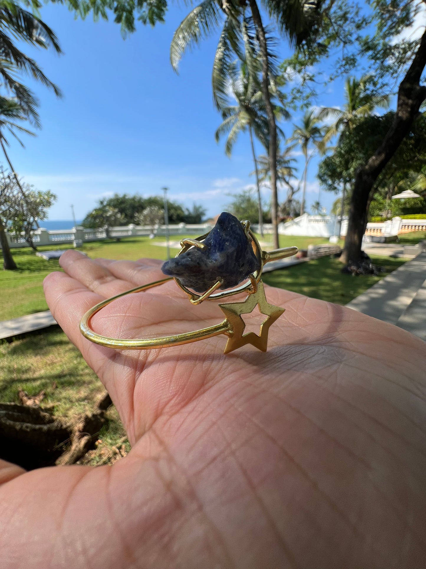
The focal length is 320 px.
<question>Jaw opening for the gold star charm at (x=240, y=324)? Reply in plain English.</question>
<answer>Just about 15 mm.</answer>
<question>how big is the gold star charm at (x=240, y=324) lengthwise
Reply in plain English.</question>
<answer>Around 21 mm, longest side.</answer>
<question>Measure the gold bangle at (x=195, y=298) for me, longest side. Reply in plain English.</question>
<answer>58 mm, roughly.</answer>
